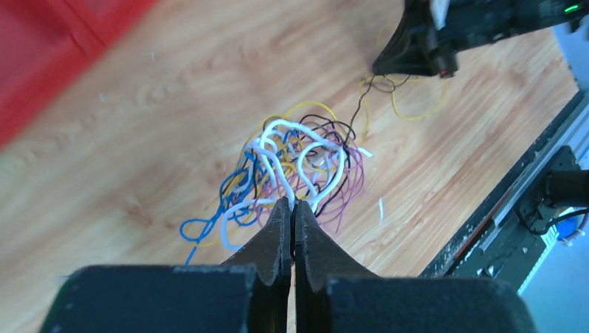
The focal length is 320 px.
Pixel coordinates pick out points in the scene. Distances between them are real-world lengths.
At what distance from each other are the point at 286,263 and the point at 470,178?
19.68 inches

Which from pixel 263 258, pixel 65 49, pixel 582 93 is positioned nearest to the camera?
pixel 263 258

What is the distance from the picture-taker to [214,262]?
1.092ft

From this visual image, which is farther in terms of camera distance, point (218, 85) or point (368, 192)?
point (368, 192)

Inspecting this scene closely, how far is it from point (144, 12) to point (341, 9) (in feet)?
0.81

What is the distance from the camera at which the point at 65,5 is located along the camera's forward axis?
0.24 meters

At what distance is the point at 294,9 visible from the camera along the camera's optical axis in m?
0.40

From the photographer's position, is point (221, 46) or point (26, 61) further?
point (221, 46)

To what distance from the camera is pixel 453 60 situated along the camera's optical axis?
0.34 m

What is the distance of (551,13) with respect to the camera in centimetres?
27.9

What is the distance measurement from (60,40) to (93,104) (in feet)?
0.20

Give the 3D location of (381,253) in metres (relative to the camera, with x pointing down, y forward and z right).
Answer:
(0.115, 0.417, 0.115)

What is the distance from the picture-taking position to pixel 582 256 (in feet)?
1.93

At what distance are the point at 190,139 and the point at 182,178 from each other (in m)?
0.04

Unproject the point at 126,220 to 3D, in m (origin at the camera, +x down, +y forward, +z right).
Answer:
(0.052, 0.304, -0.162)

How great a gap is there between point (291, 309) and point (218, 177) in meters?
0.27

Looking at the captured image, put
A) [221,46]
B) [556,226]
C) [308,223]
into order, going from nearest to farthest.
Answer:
[308,223] < [221,46] < [556,226]

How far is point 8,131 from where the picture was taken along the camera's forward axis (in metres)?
0.25

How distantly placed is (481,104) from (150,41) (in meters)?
0.49

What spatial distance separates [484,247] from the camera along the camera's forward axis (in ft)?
1.61

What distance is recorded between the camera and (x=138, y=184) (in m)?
0.31

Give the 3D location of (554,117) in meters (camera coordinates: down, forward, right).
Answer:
(-0.094, 0.604, 0.501)

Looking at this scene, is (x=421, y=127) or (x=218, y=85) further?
(x=421, y=127)
